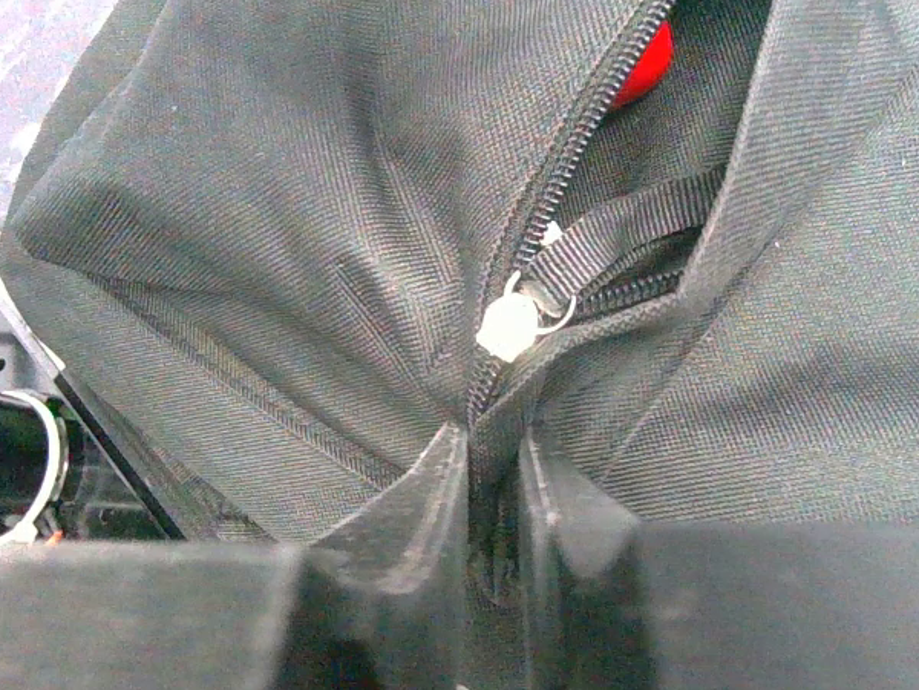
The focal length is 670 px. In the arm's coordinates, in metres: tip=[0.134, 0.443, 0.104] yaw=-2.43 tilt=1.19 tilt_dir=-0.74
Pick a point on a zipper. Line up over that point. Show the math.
Zipper: pixel (509, 308)
Going straight down, the gripper lands at: (468, 428)
Offset right in the image ≈ 0.016 m
Offset up in the image ≈ 0.018 m
Image right, in the arm's axes = (cos(yaw), sin(yaw)) = (cos(-2.43), sin(-2.43)) = (-0.757, -0.653)
Image up, in the arm's axes = (-sin(yaw), cos(yaw)) = (0.653, -0.757)
Move = offset right × image right + offset up × image up = 0.016 × (-0.757, -0.653) + 0.018 × (0.653, -0.757) = (0.000, -0.024) m
New position = tip + move = (0.134, 0.443) + (0.000, -0.024) = (0.134, 0.419) m
Distance to move = √(0.000² + (-0.024)²) = 0.024 m
Lined up before moving (within 0.02 m)? 0.024 ≥ 0.02, so no
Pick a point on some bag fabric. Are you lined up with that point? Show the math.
Bag fabric: pixel (310, 140)
Going straight down, the gripper lands at: (468, 428)
Offset right in the image ≈ -0.034 m
Offset up in the image ≈ 0.069 m
Image right, in the arm's axes = (cos(yaw), sin(yaw)) = (cos(-2.43), sin(-2.43)) = (-0.757, -0.653)
Image up, in the arm's axes = (-sin(yaw), cos(yaw)) = (0.653, -0.757)
Move = offset right × image right + offset up × image up = -0.034 × (-0.757, -0.653) + 0.069 × (0.653, -0.757) = (0.071, -0.030) m
New position = tip + move = (0.134, 0.443) + (0.071, -0.030) = (0.205, 0.413) m
Distance to move = √(0.071² + (-0.030)²) = 0.077 m
Lined up (within 0.02 m)? 0.077 ≥ 0.02, so no
